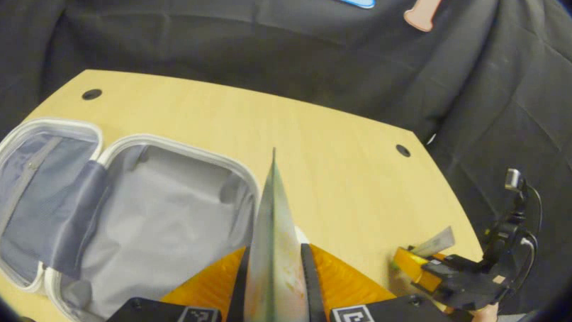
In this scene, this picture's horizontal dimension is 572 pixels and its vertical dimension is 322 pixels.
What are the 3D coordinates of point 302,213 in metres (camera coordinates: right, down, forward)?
(0.031, 0.113, 0.414)

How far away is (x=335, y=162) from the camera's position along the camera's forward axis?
567 mm

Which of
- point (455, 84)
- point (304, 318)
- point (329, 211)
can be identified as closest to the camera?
point (304, 318)

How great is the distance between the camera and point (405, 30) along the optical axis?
72.1 cm

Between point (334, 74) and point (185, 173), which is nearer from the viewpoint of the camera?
point (185, 173)

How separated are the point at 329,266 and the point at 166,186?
33.0 centimetres

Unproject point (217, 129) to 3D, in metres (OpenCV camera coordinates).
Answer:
(-0.165, -0.085, 0.521)

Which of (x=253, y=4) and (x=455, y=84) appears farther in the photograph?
(x=455, y=84)

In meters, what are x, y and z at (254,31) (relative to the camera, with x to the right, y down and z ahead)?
(-0.118, -0.558, 0.728)

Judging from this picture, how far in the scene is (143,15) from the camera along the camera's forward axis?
1.909ft

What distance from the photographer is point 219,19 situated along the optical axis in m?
0.671

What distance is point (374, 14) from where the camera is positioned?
0.682 metres

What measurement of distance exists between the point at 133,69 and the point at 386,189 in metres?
1.074

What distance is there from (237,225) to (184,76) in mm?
779

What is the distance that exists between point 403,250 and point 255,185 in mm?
283

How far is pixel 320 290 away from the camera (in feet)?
0.273

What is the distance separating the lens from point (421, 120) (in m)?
1.040

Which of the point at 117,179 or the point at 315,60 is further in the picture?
the point at 315,60

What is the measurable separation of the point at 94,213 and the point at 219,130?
35.7 centimetres

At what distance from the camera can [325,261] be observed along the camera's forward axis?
0.361 ft

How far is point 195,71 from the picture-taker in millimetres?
805

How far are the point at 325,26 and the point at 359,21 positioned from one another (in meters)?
0.146

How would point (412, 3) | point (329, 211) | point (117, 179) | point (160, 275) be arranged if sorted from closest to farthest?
point (160, 275)
point (117, 179)
point (329, 211)
point (412, 3)
